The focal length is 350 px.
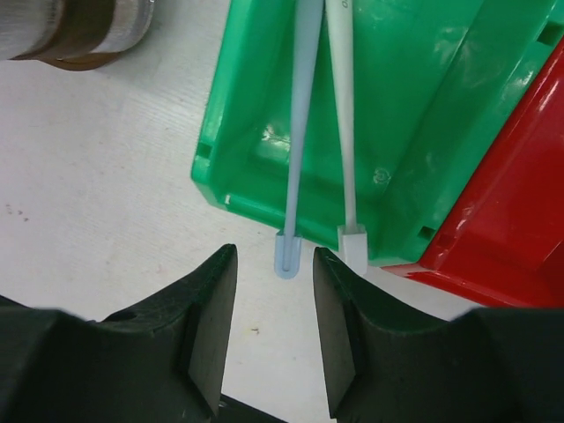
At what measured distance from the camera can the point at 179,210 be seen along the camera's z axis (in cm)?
27.7

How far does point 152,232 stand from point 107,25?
168 mm

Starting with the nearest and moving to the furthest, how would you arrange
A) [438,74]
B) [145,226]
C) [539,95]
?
1. [539,95]
2. [438,74]
3. [145,226]

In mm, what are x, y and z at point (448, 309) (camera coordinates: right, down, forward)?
(133, 79, 273)

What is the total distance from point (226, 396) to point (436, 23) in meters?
0.381

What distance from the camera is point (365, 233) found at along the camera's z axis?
0.189 m

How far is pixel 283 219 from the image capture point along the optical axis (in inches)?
8.38

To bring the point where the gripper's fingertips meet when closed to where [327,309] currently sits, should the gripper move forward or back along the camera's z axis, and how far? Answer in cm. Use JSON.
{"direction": "back", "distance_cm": 4.5}

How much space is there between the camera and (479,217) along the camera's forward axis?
0.233 metres

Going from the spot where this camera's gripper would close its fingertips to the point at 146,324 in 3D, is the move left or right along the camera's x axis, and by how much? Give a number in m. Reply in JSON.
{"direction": "left", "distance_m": 0.023}

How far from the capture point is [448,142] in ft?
0.526

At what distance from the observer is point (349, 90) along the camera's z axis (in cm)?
18.9

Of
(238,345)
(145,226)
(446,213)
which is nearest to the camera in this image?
(446,213)

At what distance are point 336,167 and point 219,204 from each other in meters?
0.083

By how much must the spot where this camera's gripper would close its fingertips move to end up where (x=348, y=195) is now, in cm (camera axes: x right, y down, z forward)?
(4.2, -2.7, 4.9)

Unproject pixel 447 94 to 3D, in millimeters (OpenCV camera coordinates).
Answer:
(90, -62, 185)

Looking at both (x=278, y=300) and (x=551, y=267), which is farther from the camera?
(x=278, y=300)

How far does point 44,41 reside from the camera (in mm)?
140

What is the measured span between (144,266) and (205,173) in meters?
0.178

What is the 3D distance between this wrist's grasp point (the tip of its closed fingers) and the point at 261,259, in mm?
137

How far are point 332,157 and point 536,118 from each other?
119 mm

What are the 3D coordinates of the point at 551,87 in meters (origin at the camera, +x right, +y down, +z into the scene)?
(0.101, -0.046, 0.128)

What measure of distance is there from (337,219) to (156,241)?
16.2 cm

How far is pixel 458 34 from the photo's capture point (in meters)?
0.190

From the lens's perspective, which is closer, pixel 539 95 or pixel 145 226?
pixel 539 95

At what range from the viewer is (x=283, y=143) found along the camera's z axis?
23.5 centimetres
